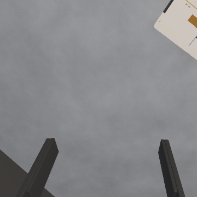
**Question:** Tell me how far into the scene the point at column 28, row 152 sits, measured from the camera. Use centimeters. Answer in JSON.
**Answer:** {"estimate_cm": 32.3}

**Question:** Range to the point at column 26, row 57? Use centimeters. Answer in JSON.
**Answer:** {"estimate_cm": 24.0}

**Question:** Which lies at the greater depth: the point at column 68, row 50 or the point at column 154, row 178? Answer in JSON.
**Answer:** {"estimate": "point at column 154, row 178"}

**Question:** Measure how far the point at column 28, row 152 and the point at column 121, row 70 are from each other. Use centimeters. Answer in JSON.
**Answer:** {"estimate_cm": 23.8}

